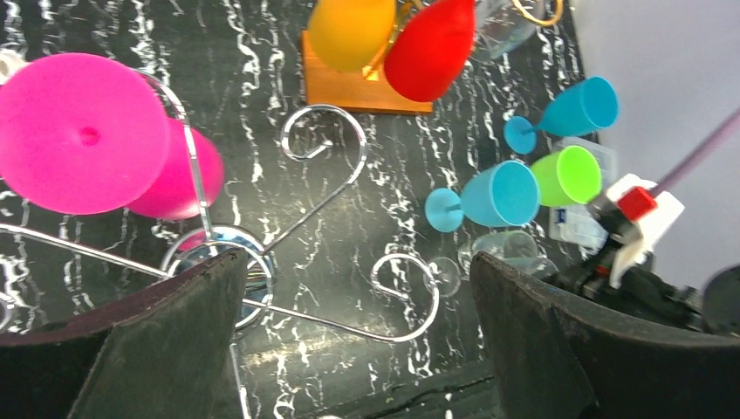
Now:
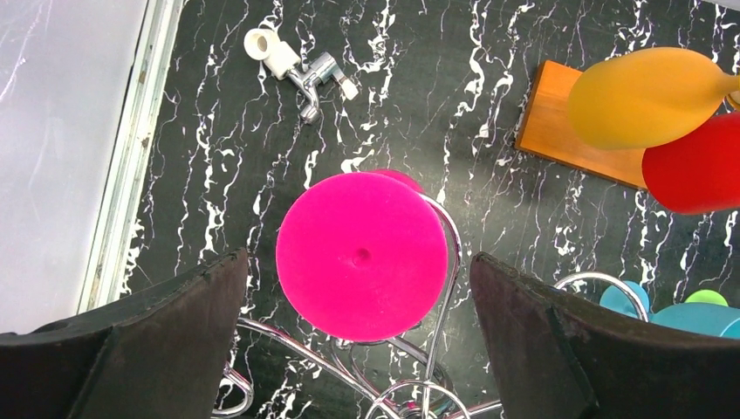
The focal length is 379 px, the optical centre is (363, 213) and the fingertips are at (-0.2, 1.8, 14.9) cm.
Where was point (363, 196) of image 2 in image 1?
[82, 76]
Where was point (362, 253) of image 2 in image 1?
[91, 133]
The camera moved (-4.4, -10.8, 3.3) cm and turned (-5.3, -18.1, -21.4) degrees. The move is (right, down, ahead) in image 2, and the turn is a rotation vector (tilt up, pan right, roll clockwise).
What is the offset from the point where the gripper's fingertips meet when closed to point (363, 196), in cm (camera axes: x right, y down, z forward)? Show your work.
In image 1: (82, 76)
Lens distortion: small
Corrected for the turn = (82, 76) rotated by (5.3, 18.1, 21.4) degrees = (291, -7)
Shift in y = -7 − 196 = -203 px
Pixels from centre = -7 − 213 = -220 px
Depth = (focal length × move down − pixels from centre × move ahead) / shift = (379 × (-10.8) − (-220) × 3.3) / (-203) = (-4093.2 − (-726)) / (-203) = -3367.2 / (-203) = 16.6 cm
Right of the camera = (x − centre x) × depth / focal length = (363 − 363) × 16.6 / 379 = 0.0 cm
Down from the camera = (y − centre y) × depth / focal length = (196 − 213) × 16.6 / 379 = -0.7 cm
Offset = (right, down, depth) − fingertips = (0.0, -0.7, 16.6) − (-0.2, 1.8, 14.9) = (0.2, -2.5, 1.7) cm
Would the fingertips close on that exact spot? no
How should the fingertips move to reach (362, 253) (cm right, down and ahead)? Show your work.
In image 1: (91, 133)
Lens distortion: small
Corrected for the turn = (91, 133) rotated by (5.3, 18.1, 21.4) degrees = (282, 46)
Shift in y = 46 − 253 = -207 px
Pixels from centre = 46 − 213 = -167 px
Depth = (focal length × move down − pixels from centre × move ahead) / shift = (379 × (-10.8) − (-167) × 3.3) / (-207) = (-4093.2 − (-551.1)) / (-207) = -3542.1 / (-207) = 17.1 cm
Right of the camera = (x − centre x) × depth / focal length = (362 − 363) × 17.1 / 379 = 0.0 cm
Down from the camera = (y − centre y) × depth / focal length = (253 − 213) × 17.1 / 379 = 1.8 cm
Offset = (right, down, depth) − fingertips = (0.0, 1.8, 17.1) − (-0.2, 1.8, 14.9) = (0.2, 0.0, 2.2) cm
Would the fingertips close on that exact spot? maybe
